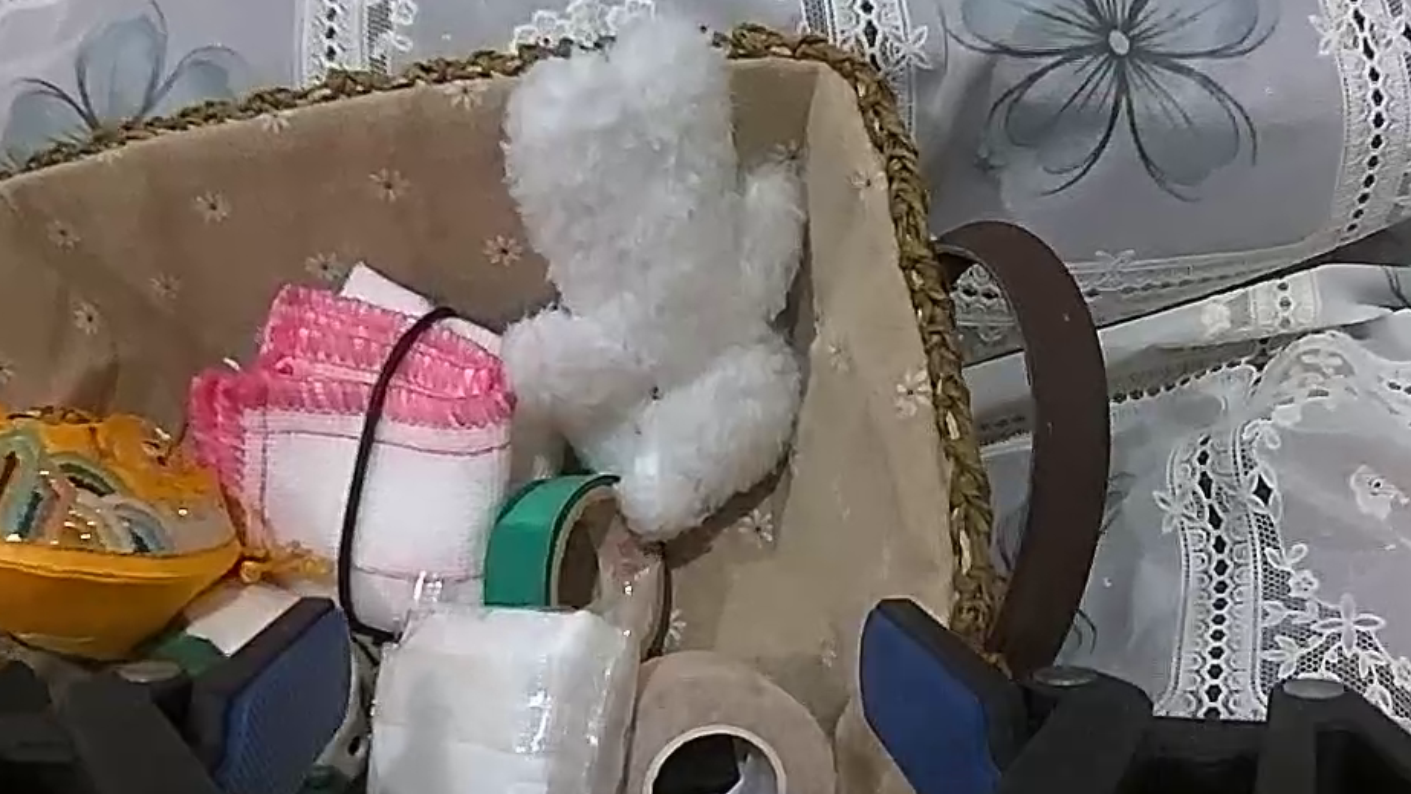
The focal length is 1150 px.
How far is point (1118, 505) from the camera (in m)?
0.23
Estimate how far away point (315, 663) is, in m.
0.12
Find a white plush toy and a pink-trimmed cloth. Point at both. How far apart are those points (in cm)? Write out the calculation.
White plush toy: at (662, 372), depth ≈ 24.1 cm
Pink-trimmed cloth: at (272, 427), depth ≈ 25.0 cm
Difference across the image ≈ 8.8 cm
Depth difference = 25.0 - 24.1 = 0.9 cm
Distance = sqrt(difference across the image^2 + depth difference^2) = sqrt(8.8^2 + 0.9^2) = 8.8 cm
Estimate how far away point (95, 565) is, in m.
0.20
